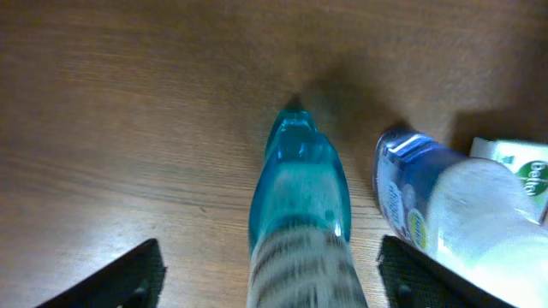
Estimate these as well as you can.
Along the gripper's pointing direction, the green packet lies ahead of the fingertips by 0.106m.
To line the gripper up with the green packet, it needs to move 0.177m right.
